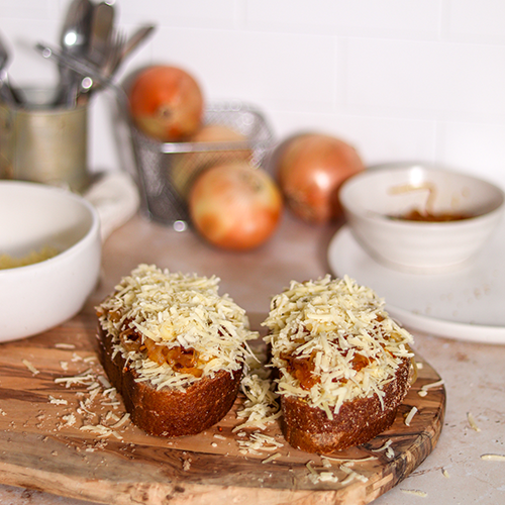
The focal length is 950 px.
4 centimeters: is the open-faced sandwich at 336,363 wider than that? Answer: yes
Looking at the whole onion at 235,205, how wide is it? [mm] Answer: 72
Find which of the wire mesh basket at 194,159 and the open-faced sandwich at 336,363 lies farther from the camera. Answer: wire mesh basket
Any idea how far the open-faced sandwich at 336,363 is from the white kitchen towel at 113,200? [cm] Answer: 34.3
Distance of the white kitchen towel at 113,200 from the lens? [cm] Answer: 79.1
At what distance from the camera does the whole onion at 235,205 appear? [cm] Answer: 72.3
